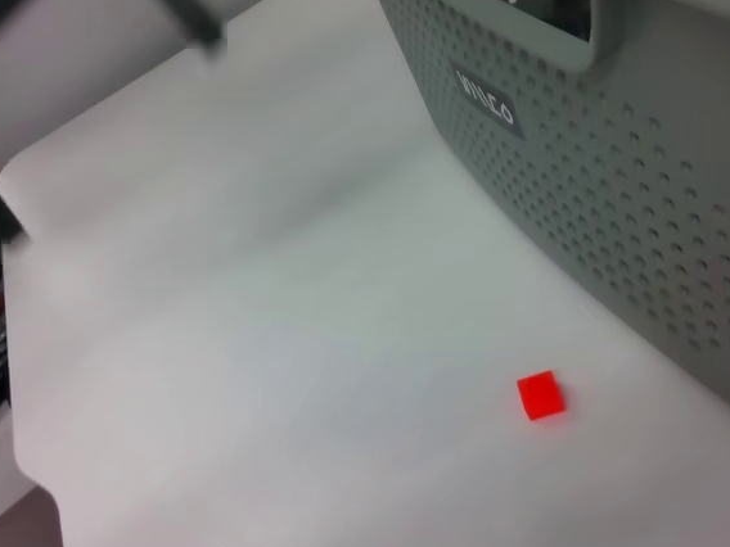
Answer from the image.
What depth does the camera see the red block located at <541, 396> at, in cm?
Maybe 32.6 cm.
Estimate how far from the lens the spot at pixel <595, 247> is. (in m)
Somewhere near 0.299 m.
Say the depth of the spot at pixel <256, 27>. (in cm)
It's roughly 69.2 cm from the lens.
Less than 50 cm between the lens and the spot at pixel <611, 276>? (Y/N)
Y
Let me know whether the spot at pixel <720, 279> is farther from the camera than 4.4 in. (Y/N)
Y
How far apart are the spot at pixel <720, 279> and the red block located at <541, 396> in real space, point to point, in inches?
It's about 4.4 in.
